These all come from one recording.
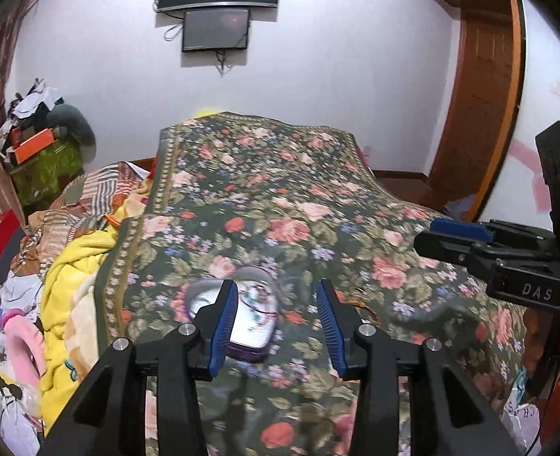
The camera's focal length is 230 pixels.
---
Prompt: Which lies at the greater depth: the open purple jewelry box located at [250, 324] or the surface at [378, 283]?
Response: surface at [378, 283]

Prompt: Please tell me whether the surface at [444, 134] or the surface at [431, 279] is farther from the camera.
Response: surface at [444, 134]

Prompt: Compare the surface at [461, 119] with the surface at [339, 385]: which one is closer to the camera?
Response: surface at [339, 385]

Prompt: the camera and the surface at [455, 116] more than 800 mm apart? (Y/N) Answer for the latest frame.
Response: Y

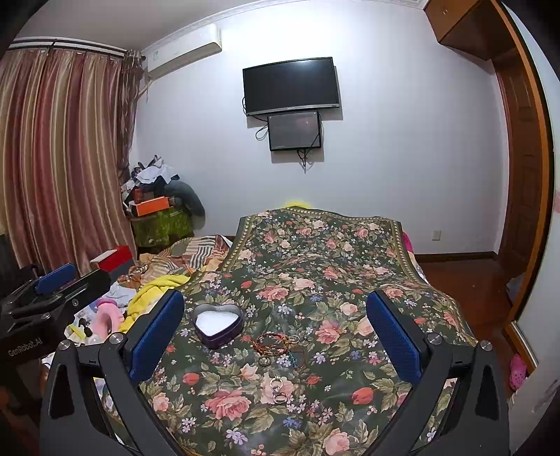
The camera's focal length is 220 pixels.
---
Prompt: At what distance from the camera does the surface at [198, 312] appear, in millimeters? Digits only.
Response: 407

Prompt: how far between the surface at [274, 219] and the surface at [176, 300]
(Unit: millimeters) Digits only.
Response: 885

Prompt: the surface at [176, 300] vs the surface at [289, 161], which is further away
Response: surface at [289, 161]

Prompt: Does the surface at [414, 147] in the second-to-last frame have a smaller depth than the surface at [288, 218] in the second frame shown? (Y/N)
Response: N

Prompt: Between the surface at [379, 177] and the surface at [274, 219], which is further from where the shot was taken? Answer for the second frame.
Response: surface at [379, 177]

